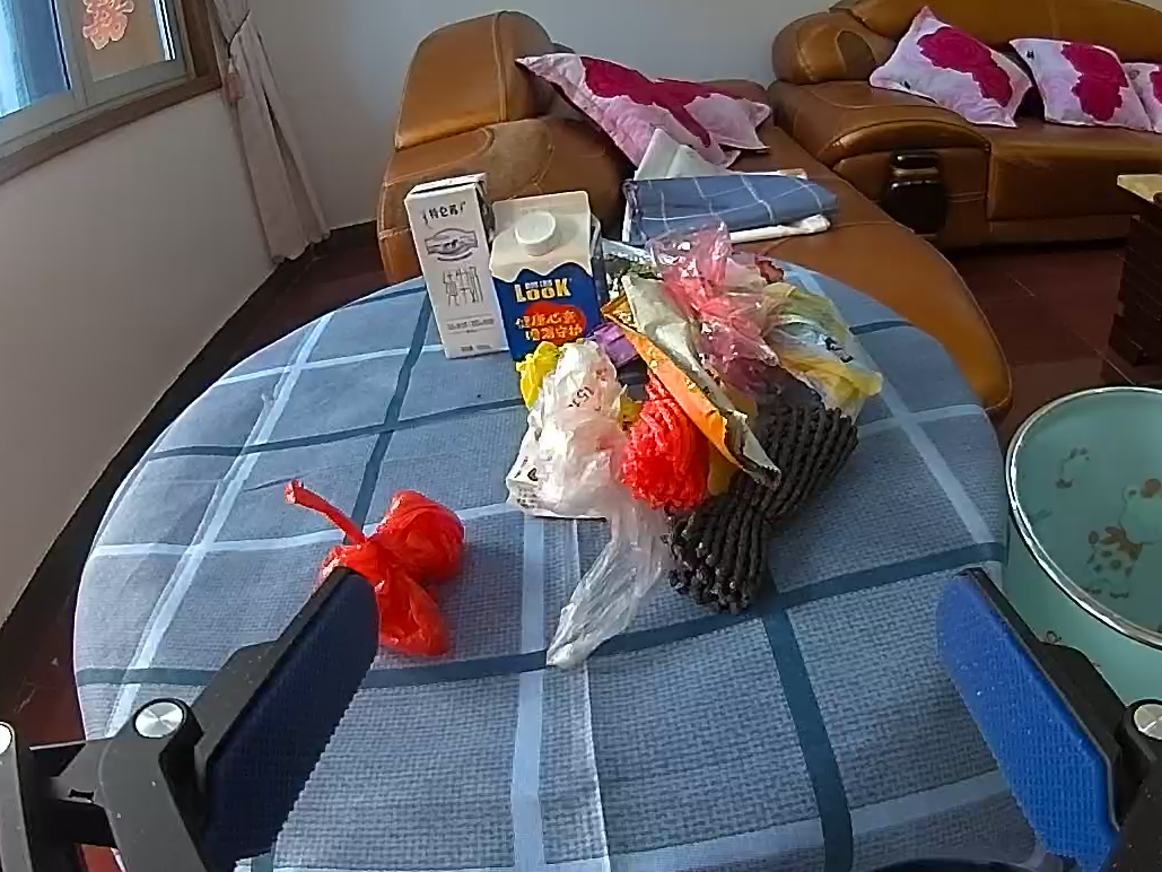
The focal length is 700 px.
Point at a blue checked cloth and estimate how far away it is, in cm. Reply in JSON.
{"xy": [752, 201], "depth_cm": 126.5}
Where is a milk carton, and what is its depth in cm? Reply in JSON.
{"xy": [544, 284], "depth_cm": 47.6}
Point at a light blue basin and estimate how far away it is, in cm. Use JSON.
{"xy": [1160, 554], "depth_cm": 41.1}
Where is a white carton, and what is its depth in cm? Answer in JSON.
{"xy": [444, 211], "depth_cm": 46.1}
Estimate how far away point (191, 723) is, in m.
0.063
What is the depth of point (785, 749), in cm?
22.1
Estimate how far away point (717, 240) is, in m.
0.393
